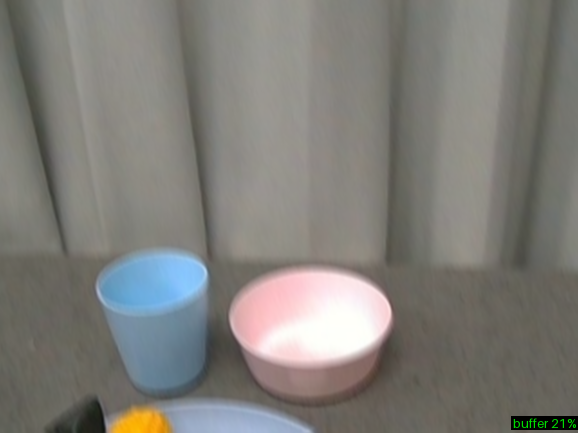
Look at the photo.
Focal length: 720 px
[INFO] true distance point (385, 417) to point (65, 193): 15.2 in
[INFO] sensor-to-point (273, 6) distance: 22.8 in
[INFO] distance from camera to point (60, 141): 26.6 in
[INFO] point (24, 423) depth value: 20.1 in
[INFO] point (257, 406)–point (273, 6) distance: 12.2 in
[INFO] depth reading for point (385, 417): 19.6 in
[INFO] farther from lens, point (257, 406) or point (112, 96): point (112, 96)
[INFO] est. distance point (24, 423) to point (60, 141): 10.7 in
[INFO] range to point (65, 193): 27.7 in
